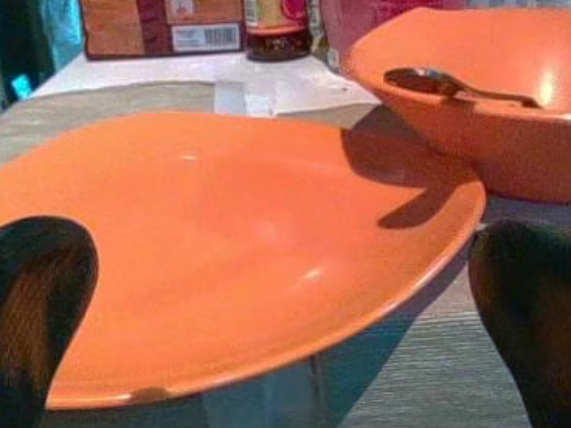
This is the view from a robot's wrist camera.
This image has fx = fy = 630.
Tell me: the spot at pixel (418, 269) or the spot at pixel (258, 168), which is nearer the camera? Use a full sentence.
Between the spot at pixel (418, 269) and the spot at pixel (258, 168), the one closer to the camera is the spot at pixel (418, 269).
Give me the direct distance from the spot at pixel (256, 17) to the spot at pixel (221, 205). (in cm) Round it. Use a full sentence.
The actual distance between the spot at pixel (256, 17) and the spot at pixel (221, 205) is close to 30 centimeters.
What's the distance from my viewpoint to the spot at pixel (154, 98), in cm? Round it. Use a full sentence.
The estimated depth of the spot at pixel (154, 98) from the camera is 45 centimeters.
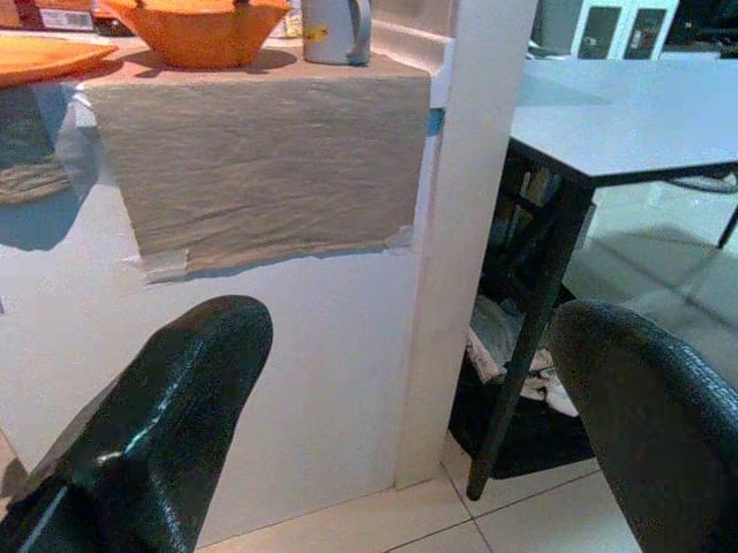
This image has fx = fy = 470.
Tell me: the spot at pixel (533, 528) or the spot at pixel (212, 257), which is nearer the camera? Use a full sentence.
Between the spot at pixel (533, 528) and the spot at pixel (212, 257), the one closer to the camera is the spot at pixel (212, 257).
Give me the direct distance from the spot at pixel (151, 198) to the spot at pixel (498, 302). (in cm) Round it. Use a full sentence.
The actual distance between the spot at pixel (151, 198) and the spot at pixel (498, 302) is close to 71 centimeters.
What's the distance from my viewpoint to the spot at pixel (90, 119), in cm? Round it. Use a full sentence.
The estimated depth of the spot at pixel (90, 119) from the camera is 39 centimeters.
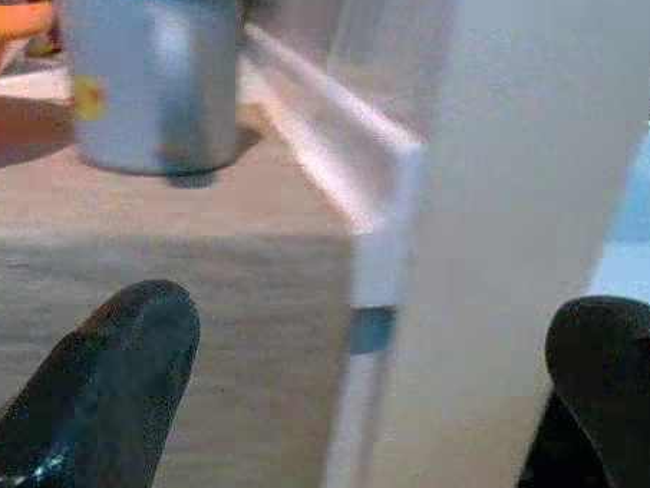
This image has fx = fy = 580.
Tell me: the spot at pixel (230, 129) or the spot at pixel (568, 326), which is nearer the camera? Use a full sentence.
Between the spot at pixel (230, 129) and the spot at pixel (568, 326), the one closer to the camera is the spot at pixel (568, 326).
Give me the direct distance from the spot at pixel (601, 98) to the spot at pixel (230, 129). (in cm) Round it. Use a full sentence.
The actual distance between the spot at pixel (601, 98) and the spot at pixel (230, 129) is close to 16 centimeters.
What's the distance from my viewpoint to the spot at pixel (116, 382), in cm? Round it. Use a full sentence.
The estimated depth of the spot at pixel (116, 382) from the camera is 7 centimeters.
